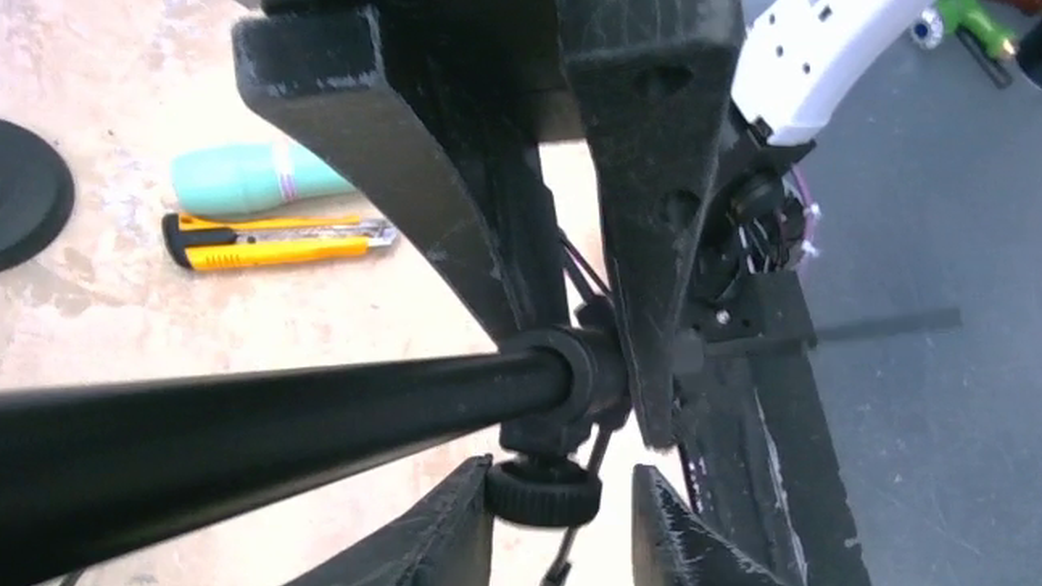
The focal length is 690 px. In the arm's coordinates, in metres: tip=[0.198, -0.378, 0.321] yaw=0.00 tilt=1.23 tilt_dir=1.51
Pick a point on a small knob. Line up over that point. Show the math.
Small knob: at (541, 495)
Going straight down, the gripper lands at: (564, 477)
Error right in the image ≈ -0.008 m
Error up in the image ≈ -0.009 m
Image right, in the arm's axes = (cos(yaw), sin(yaw)) = (cos(0.00), sin(0.00)) = (1.000, 0.000)
Image up, in the arm's axes = (-sin(yaw), cos(yaw)) = (0.000, 1.000)
Move = error right × image right + error up × image up = -0.008 × (1.000, 0.000) + (-0.009) × (0.000, 1.000) = (-0.008, -0.009) m
New position = tip + move = (0.198, -0.378) + (-0.008, -0.009) = (0.190, -0.387) m
Distance to move = √((-0.008)² + (-0.009)²) = 0.012 m
Lined up before the move (within 0.02 m)? 0.012 < 0.02, so yes
